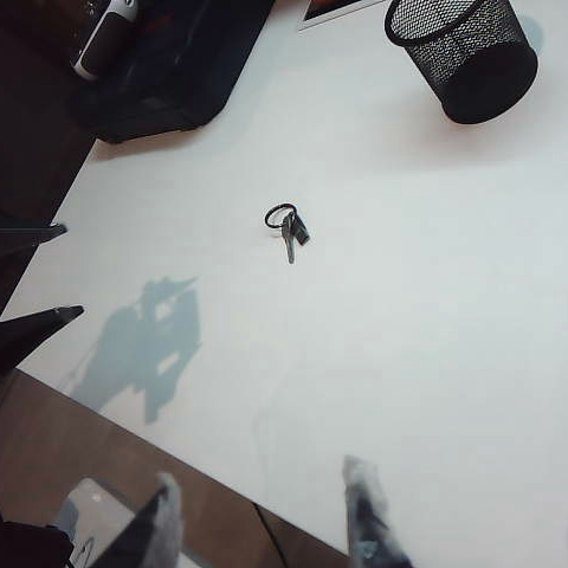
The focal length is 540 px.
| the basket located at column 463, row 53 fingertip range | 397 mm. |
